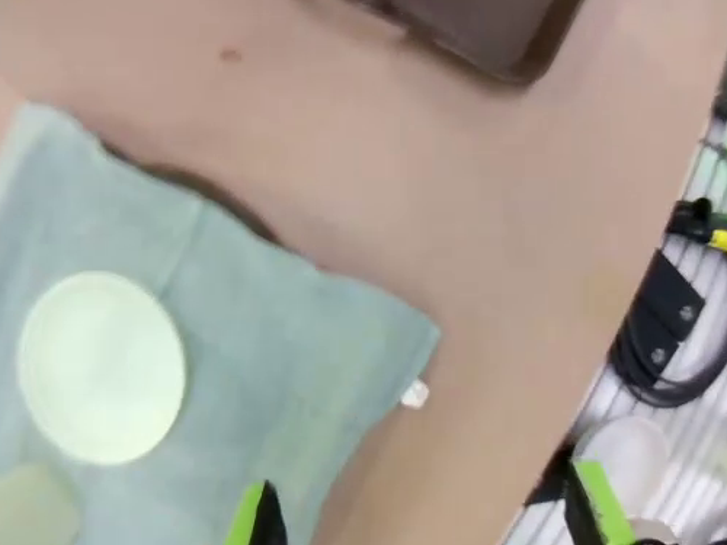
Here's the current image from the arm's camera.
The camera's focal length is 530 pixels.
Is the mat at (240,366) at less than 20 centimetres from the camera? No.
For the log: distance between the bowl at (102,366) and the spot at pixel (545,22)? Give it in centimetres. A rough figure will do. About 40 centimetres.
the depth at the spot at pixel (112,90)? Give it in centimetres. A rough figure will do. About 35 centimetres.
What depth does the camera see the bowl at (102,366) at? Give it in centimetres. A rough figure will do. About 29 centimetres.
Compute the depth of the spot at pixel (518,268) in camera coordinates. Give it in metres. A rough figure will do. About 0.37 metres.
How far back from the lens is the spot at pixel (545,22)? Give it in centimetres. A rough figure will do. About 37 centimetres.
